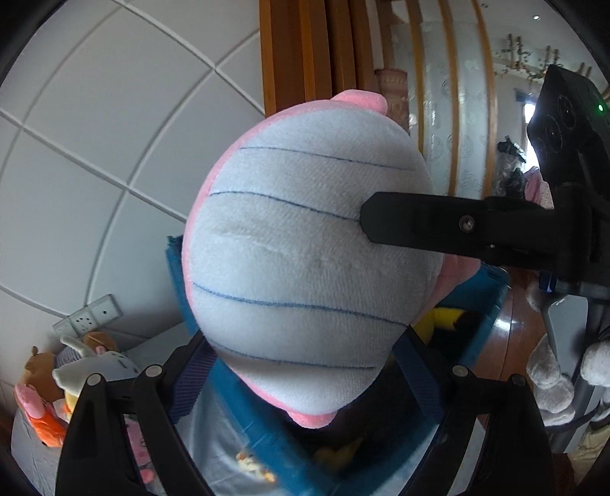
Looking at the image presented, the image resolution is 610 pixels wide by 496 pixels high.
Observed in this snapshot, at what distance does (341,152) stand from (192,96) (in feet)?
2.163

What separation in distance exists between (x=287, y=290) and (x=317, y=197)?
2.9cm

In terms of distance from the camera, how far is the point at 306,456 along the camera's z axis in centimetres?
12.6

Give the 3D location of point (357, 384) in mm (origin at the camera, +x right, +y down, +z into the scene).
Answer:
(21, 49, 81)

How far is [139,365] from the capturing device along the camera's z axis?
486 mm

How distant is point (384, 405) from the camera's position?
306 mm

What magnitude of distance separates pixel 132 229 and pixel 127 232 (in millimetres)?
17

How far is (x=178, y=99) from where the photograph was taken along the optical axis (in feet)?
1.496

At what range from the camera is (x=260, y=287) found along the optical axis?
70 mm

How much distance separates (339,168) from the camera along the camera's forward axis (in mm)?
70

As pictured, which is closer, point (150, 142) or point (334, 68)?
point (150, 142)

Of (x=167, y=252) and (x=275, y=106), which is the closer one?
(x=167, y=252)

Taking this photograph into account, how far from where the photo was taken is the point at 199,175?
0.594 m

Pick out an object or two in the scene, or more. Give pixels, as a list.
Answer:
- small toy (252, 466)
- wall socket (88, 317)

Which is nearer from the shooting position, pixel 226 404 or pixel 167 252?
pixel 226 404

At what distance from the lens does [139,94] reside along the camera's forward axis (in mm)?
375

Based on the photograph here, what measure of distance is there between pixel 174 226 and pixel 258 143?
2.062 feet

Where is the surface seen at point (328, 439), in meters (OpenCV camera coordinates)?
(0.039, 0.296, 0.296)
